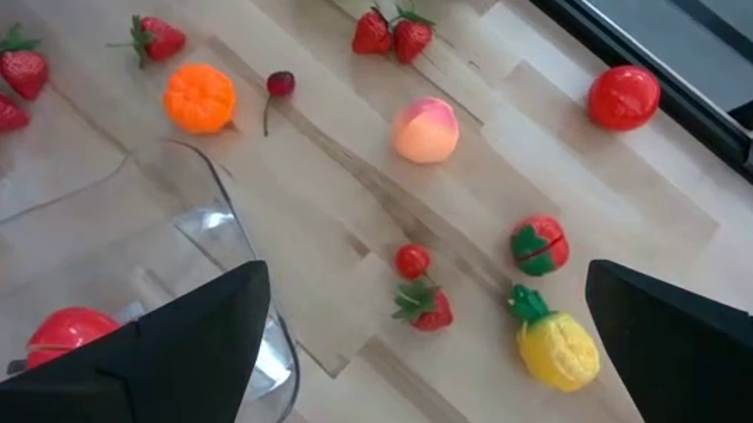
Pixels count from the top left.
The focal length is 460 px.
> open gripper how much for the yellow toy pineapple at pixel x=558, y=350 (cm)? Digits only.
4.5
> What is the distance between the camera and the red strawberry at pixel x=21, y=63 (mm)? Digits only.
340
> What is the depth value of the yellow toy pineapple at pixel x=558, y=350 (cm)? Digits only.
31.0
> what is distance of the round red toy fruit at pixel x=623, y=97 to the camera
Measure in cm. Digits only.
37.1
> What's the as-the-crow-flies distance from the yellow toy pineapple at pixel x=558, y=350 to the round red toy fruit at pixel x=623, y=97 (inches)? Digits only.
8.2
